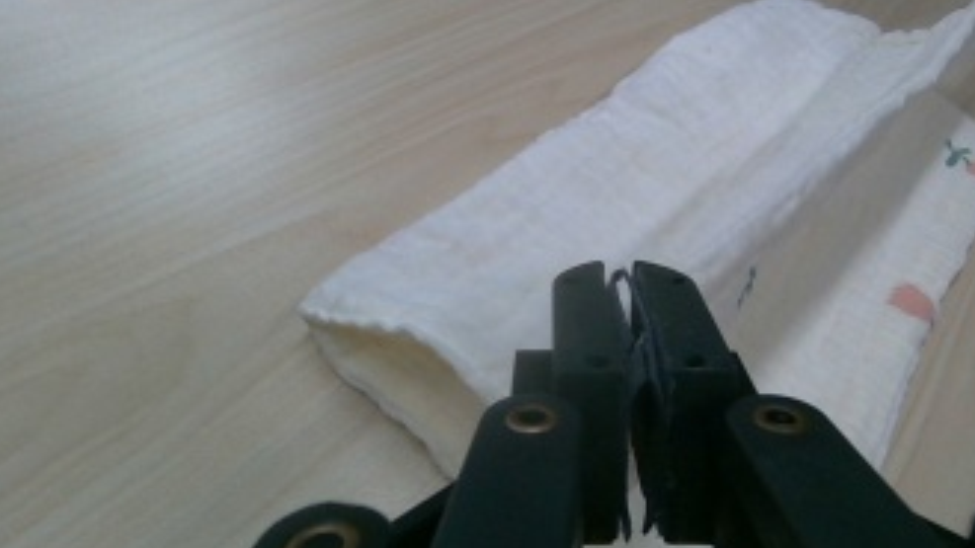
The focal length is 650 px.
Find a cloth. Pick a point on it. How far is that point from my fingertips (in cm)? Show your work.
Where the fingertips would meet: pixel (612, 318), depth ≈ 11.4 cm
Cloth: pixel (715, 179), depth ≈ 22.7 cm
Ahead = object depth - fingertip depth = 22.7 - 11.4 = 11.3 cm
Right of the fingertips ≈ 4.6 cm
Down from the fingertips ≈ -4.2 cm
Distance = √(ahead² + right² + down²) = √(11.3² + 4.6² + (-4.2)²) = 12.9 cm
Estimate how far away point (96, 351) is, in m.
0.164
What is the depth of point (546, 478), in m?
0.063
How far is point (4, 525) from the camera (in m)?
0.137
